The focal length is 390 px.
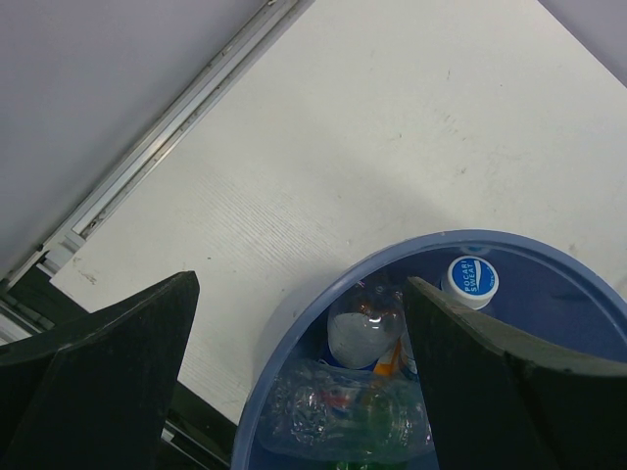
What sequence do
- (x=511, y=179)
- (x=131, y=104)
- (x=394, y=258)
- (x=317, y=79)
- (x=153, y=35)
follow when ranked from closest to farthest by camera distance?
1. (x=394, y=258)
2. (x=153, y=35)
3. (x=131, y=104)
4. (x=317, y=79)
5. (x=511, y=179)

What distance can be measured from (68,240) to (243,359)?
23.6 cm

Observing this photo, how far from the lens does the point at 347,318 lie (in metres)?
0.295

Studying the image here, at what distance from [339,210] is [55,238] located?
0.327 metres

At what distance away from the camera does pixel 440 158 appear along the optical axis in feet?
1.631

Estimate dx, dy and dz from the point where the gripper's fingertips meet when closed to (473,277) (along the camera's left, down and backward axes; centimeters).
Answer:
(-9.7, 0.5, -6.9)

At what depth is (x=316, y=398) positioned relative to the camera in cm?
26.3

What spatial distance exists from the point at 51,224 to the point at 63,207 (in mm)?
25

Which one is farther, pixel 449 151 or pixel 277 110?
pixel 449 151

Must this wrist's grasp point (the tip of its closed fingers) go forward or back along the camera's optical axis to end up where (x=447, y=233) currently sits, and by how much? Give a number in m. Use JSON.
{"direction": "forward", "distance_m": 0.041}

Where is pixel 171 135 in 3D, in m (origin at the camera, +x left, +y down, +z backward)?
(0.165, -0.123, -0.454)

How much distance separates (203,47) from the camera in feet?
1.469

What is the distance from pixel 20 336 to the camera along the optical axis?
0.392m

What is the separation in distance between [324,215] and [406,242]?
27.8 cm

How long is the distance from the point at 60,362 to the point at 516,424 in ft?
0.274

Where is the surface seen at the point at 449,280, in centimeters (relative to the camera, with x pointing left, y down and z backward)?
(-7.9, 2.4, -22.1)

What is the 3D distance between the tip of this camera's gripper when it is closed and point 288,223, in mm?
307

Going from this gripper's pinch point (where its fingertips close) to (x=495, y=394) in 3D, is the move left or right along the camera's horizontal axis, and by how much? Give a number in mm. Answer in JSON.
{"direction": "right", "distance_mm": 42}

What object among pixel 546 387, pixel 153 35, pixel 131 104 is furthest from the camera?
pixel 131 104

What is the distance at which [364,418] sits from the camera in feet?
0.876

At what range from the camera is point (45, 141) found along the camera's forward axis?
13.23 inches

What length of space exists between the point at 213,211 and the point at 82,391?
0.374m

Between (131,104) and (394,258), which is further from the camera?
(131,104)

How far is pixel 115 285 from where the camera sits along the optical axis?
41.2 centimetres

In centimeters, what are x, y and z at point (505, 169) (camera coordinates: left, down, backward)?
(-26.0, -9.3, -51.3)

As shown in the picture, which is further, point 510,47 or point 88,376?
point 510,47

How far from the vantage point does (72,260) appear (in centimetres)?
40.7
